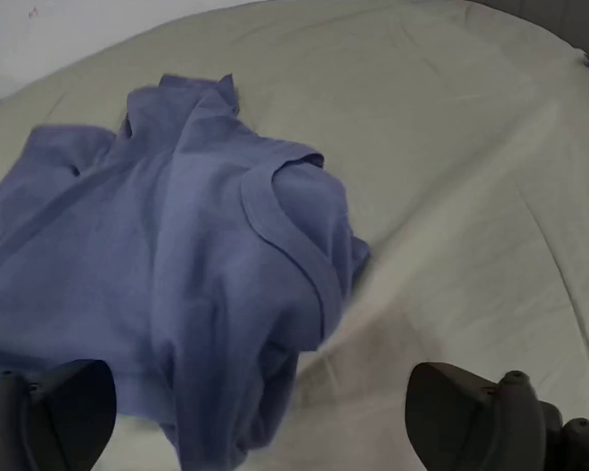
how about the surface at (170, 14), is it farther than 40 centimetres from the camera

Yes.

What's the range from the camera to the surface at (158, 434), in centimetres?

13.2 centimetres.

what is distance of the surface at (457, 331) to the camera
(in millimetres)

151 millimetres.

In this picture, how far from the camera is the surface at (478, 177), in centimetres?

The depth is 21.1 centimetres.

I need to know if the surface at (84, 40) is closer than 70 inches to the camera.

Yes.

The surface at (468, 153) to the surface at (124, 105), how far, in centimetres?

roughly 43.4 centimetres

